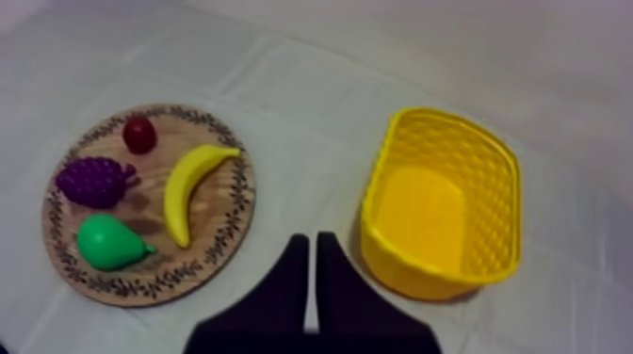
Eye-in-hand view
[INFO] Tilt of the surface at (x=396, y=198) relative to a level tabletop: 2 deg
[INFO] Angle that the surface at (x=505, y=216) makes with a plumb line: 11 deg
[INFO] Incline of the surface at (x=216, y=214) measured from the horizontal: 11 deg
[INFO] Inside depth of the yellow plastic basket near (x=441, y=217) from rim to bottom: 4.1 in
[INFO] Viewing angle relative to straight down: 34 deg
